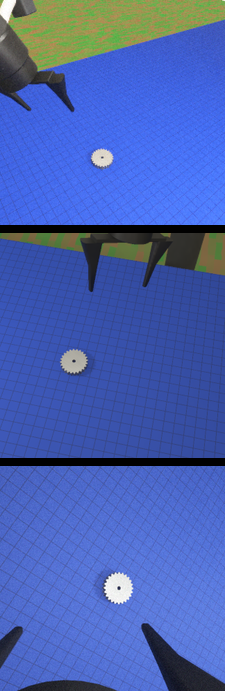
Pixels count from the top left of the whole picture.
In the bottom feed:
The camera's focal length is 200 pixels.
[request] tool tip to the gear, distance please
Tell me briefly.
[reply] Around 16.4 cm to the gear.
